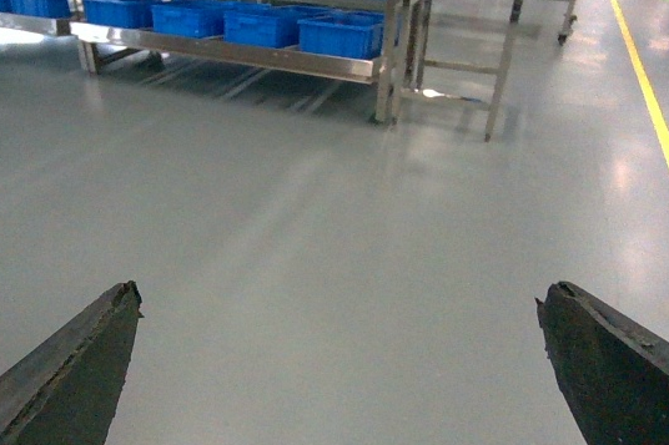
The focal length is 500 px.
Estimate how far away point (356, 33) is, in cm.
226.7
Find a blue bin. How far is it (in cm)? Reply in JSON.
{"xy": [342, 35], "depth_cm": 230.5}
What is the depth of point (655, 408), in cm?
7.3
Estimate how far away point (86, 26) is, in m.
2.918
